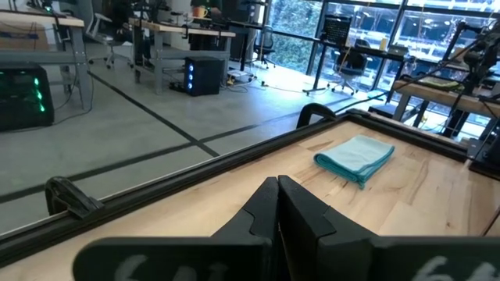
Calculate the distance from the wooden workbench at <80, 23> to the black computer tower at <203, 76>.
56.9 in.
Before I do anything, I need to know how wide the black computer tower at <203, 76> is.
19.9 in.
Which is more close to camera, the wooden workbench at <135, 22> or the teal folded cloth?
The teal folded cloth.
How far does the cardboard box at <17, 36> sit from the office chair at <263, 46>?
146.5 in.
